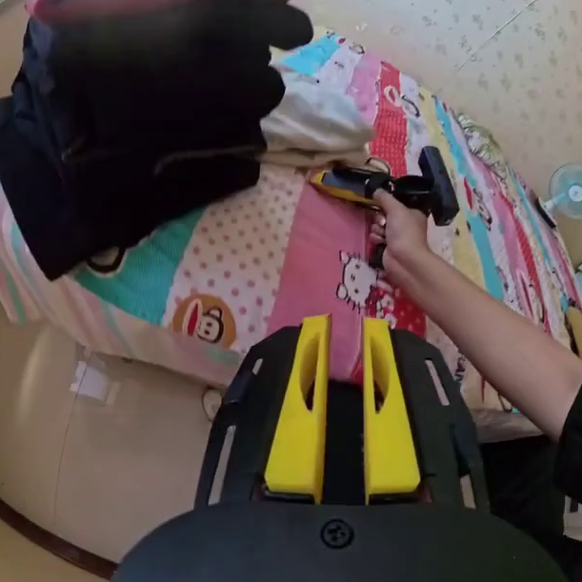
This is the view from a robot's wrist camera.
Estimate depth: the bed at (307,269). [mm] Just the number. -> 307
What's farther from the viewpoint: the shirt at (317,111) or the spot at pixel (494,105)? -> spot at pixel (494,105)
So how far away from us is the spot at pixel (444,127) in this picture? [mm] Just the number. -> 898
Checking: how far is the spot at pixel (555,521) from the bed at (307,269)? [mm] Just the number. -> 734
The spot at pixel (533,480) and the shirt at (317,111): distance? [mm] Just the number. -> 868
